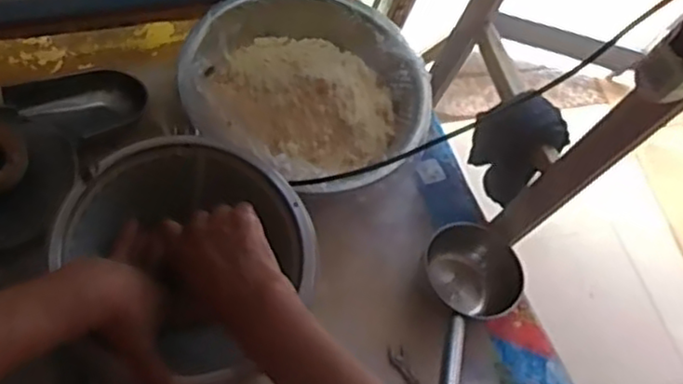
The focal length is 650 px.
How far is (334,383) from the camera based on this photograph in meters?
0.432

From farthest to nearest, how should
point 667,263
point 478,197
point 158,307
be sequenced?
1. point 667,263
2. point 478,197
3. point 158,307

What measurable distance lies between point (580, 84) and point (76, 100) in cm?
144.0

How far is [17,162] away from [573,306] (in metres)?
1.408

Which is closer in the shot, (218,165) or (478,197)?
(218,165)

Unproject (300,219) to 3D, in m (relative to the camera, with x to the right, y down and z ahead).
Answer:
(-0.039, 0.024, 0.594)

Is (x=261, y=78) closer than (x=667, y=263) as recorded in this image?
Yes

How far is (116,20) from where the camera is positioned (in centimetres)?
108.9

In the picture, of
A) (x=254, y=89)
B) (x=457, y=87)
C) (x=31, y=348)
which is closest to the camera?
(x=31, y=348)

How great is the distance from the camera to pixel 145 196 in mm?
595

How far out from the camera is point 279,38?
1.188 meters

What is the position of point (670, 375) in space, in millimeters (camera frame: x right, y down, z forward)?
(734, 413, 1710)

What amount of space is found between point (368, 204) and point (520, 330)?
0.958 ft

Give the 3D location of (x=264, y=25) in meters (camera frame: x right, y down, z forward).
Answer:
(-0.142, -0.309, 1.176)

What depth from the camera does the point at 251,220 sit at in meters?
0.540

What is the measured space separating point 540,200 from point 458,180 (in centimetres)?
20.5

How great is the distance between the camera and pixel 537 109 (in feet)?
3.233

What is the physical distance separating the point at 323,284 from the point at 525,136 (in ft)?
1.251

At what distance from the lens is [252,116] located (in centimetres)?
104.9

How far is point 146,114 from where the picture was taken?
1034 mm

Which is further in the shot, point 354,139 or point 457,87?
point 457,87

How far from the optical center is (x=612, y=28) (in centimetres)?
190.8

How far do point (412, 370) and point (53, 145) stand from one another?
631 millimetres
